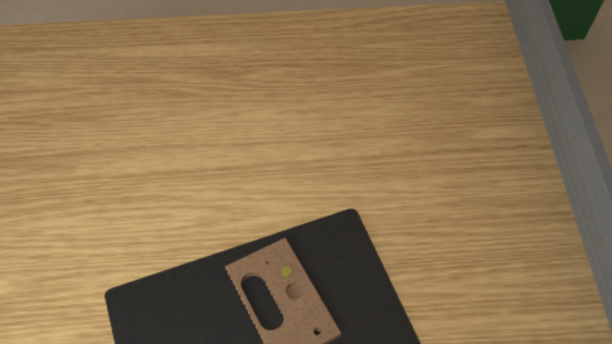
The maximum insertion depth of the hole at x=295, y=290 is 1.0 centimetres.
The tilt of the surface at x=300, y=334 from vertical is 90 deg.
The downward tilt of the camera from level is 56 deg.
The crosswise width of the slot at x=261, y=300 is 4.2 centimetres.
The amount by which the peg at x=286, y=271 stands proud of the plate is 0.6 centimetres.
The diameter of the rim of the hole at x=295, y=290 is 3.2 centimetres.
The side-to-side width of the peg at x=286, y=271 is 1.8 centimetres.
